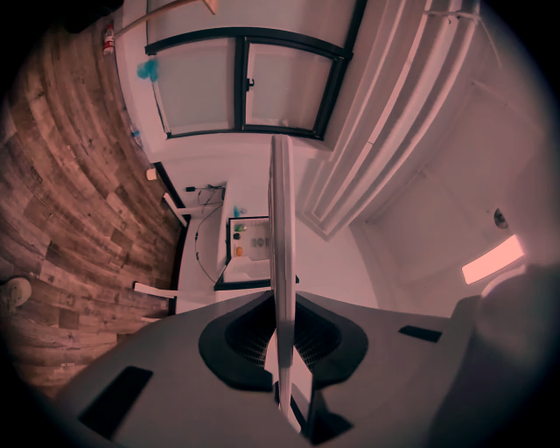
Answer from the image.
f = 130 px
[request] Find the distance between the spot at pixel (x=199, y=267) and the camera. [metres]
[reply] Approx. 1.32 m
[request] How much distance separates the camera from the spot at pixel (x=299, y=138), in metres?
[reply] Approx. 1.20 m
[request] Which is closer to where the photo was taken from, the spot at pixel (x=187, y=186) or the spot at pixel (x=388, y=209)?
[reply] The spot at pixel (x=187, y=186)
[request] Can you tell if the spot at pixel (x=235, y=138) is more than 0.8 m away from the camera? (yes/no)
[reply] Yes
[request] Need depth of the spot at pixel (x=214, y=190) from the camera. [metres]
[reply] Approx. 1.36 m
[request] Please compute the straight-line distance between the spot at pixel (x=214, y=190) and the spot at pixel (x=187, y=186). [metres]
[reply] Approx. 0.31 m
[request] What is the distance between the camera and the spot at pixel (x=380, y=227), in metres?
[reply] Approx. 1.93 m
